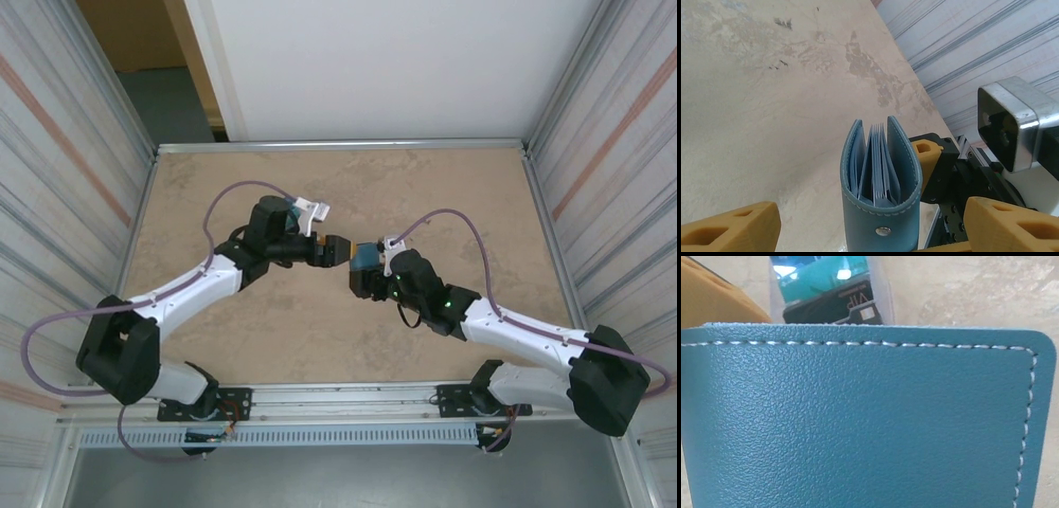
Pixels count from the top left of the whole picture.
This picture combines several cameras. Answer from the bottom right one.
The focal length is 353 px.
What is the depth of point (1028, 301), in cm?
28.3
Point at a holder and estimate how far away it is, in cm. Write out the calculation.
Pixel: (848, 468)
Endpoints: (689, 485), (1036, 485)
Size in the image = 1036 − 689 = 347 px
Actual size ≈ 6.3 cm
Depth = focal length × actual size ÷ size in the image = 353 × 6.3 ÷ 347 = 6.4 cm
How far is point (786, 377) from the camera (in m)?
0.056
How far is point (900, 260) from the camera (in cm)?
37.3
